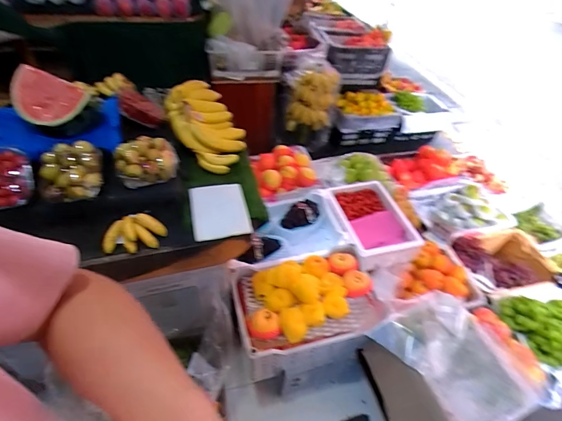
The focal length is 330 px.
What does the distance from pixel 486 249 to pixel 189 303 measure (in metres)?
1.439

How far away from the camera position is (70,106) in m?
0.862

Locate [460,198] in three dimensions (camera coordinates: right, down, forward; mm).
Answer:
(1001, -64, 1854)

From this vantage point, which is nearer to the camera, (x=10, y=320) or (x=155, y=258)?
(x=10, y=320)

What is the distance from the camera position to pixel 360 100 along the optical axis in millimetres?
2328

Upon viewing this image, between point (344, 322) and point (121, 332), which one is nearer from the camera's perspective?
point (121, 332)

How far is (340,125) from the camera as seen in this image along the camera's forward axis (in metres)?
2.357

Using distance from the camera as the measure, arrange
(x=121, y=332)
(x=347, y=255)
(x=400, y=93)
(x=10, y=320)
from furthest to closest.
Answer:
(x=400, y=93)
(x=347, y=255)
(x=121, y=332)
(x=10, y=320)

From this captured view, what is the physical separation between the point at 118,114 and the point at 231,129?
1.127 ft

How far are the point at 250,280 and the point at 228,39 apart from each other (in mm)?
1442

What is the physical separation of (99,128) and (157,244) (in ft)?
1.160

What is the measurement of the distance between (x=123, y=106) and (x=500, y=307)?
5.065ft

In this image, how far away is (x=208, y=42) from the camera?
6.248 ft

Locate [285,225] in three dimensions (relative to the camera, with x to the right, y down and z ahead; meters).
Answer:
(0.021, 0.065, 1.469)

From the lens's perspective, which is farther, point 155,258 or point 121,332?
point 155,258

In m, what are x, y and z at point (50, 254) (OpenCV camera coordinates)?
(-0.203, 0.039, 0.292)

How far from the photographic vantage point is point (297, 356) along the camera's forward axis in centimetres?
113.5

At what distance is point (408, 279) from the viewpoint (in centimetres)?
143.9

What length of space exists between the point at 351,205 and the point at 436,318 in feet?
2.070

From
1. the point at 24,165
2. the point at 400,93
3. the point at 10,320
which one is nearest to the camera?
the point at 10,320

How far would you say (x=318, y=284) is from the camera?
1203mm

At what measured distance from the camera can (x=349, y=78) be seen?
7.898 ft

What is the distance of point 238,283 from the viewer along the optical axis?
1215mm
